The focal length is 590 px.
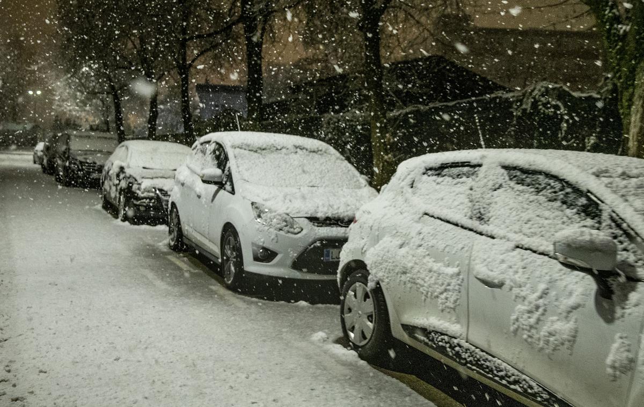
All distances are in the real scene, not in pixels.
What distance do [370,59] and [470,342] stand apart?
8.49 metres

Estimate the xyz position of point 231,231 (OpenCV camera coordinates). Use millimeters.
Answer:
(-1056, 329, 6855)

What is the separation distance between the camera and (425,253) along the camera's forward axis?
4.16 metres

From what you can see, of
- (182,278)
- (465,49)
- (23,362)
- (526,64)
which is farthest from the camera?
(526,64)

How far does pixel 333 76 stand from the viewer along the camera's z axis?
74.6 ft

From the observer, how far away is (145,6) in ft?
73.7

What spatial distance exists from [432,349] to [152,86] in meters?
28.0

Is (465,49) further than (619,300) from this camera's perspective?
Yes

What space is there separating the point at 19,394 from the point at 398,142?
34.6 ft

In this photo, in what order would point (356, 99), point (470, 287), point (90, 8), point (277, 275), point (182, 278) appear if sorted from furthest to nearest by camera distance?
point (90, 8)
point (356, 99)
point (182, 278)
point (277, 275)
point (470, 287)

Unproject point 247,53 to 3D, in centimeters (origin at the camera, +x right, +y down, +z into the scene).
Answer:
(-230, -460, 1802)

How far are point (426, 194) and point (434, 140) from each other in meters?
7.99

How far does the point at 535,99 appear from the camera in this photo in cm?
1002

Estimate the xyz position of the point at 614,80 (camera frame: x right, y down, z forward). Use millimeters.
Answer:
(4411, -1851, 8859)

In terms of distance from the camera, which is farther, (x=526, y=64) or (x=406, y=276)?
(x=526, y=64)

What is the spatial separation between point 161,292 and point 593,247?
5083 millimetres

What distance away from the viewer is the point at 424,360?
16.3 ft

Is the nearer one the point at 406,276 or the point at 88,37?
the point at 406,276

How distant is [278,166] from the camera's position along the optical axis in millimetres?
7602

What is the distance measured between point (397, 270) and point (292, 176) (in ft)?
10.9

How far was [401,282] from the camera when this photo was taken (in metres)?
4.36

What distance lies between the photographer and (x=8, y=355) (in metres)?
4.56

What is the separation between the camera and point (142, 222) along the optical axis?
39.8 feet
